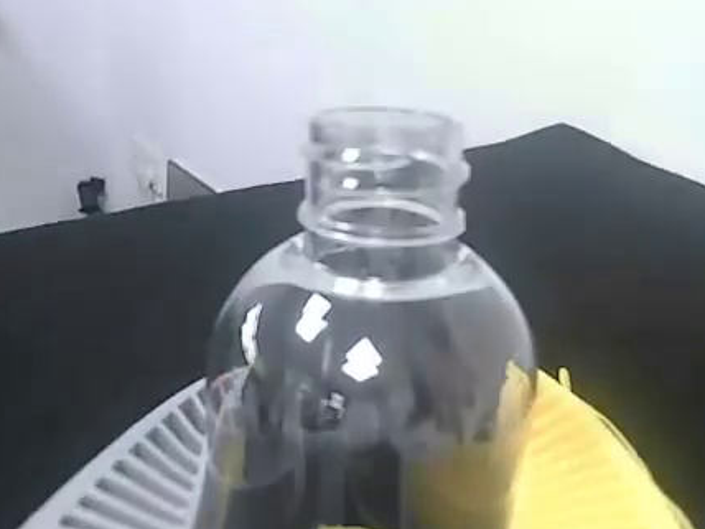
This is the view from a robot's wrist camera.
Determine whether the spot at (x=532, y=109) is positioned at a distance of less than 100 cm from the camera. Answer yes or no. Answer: Yes.
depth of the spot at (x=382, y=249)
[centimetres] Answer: ~9.8 cm.
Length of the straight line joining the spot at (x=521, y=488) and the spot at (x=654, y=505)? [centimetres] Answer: ~1.6 cm.
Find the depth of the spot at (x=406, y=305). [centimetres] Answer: ~9.7 cm.
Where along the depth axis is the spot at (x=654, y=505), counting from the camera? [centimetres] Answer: ~9.0 cm.
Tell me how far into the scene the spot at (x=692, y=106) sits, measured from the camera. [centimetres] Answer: ~70.3 cm.
